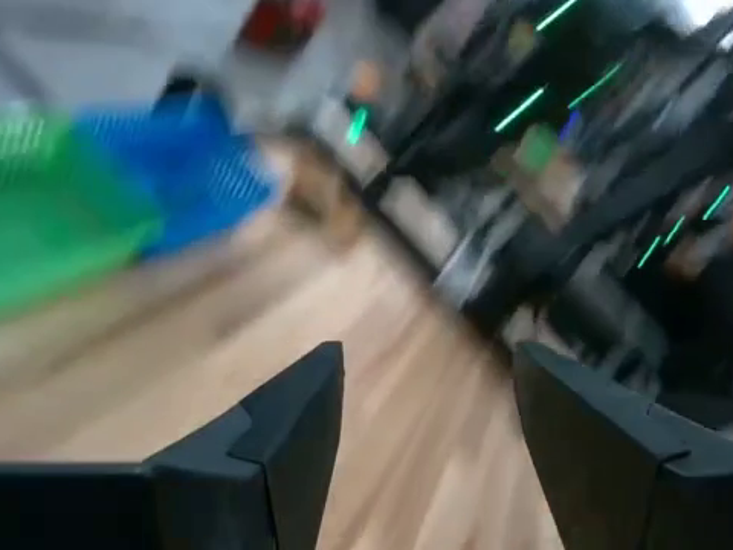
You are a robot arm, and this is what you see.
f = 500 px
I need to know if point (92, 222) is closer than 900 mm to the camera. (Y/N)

Y.

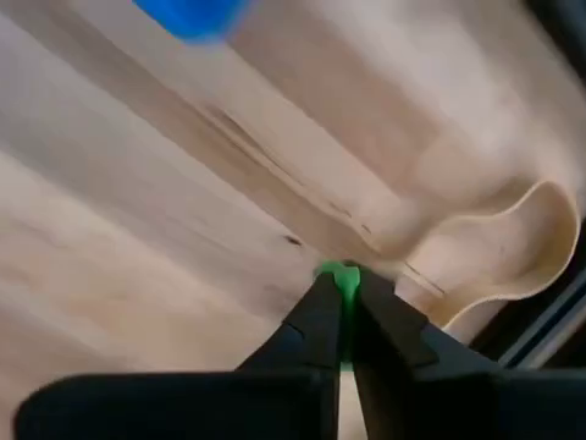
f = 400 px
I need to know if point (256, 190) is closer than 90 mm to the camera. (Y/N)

N.

